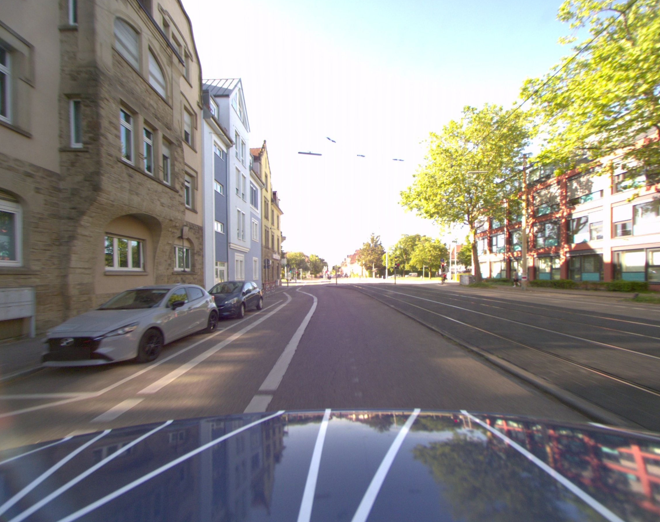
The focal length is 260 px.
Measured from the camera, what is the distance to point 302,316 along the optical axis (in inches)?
426

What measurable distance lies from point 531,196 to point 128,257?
3423cm

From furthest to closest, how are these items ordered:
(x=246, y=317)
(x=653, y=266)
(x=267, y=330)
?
(x=653, y=266) > (x=246, y=317) > (x=267, y=330)

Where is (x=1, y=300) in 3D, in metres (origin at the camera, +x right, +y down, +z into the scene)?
(-7.68, 0.94, 6.04)

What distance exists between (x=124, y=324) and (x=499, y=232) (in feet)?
124

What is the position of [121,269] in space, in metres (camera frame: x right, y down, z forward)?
(-9.16, 0.38, 11.47)

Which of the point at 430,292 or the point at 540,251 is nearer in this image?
the point at 430,292

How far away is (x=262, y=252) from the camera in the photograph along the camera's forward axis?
29.5 m

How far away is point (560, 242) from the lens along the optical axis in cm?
2449

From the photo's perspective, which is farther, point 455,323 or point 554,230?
point 554,230

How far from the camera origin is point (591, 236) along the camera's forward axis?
2153 cm

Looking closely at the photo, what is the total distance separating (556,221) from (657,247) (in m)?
11.1

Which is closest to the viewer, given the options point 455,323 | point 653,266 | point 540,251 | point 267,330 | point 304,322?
point 455,323

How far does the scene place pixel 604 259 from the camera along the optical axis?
2021cm

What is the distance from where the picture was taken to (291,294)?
2420 centimetres

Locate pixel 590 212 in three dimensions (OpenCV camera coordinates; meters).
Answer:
(20.83, -3.82, 21.56)

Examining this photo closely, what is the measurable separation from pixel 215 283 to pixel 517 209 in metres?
27.8

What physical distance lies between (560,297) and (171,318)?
21.4 meters

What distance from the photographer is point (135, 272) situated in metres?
10.6

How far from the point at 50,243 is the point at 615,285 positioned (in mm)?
28976

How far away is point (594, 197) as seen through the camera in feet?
70.6

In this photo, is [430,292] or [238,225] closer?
[430,292]

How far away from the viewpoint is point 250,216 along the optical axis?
80.6 feet
